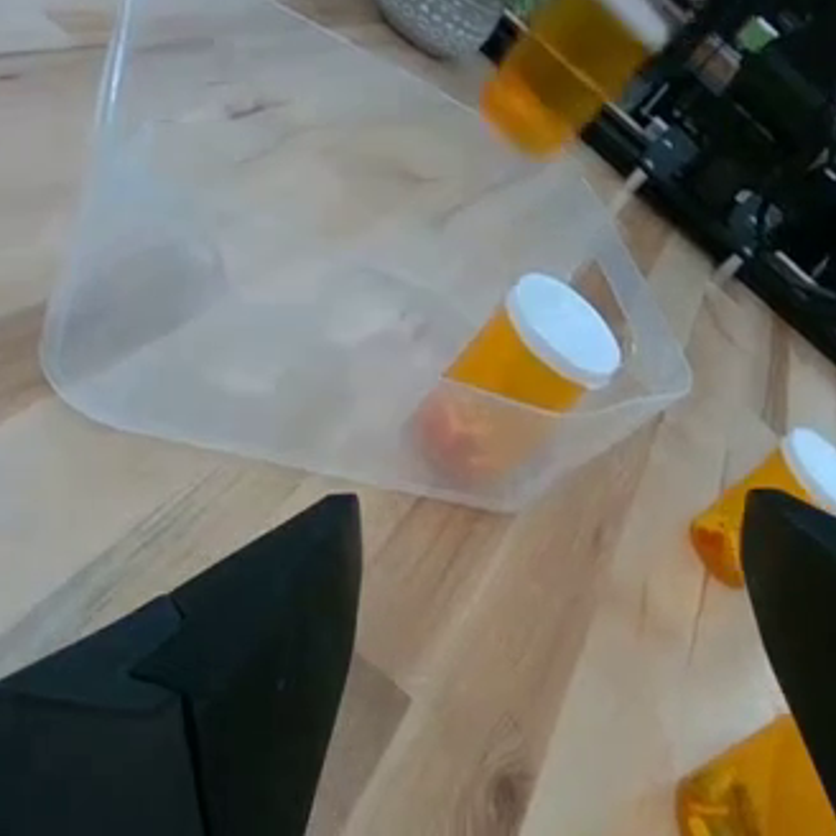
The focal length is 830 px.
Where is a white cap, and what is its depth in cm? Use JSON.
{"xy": [562, 327], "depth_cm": 27.6}
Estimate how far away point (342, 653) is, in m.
0.10
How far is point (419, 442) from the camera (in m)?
0.26
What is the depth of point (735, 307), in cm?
65.5
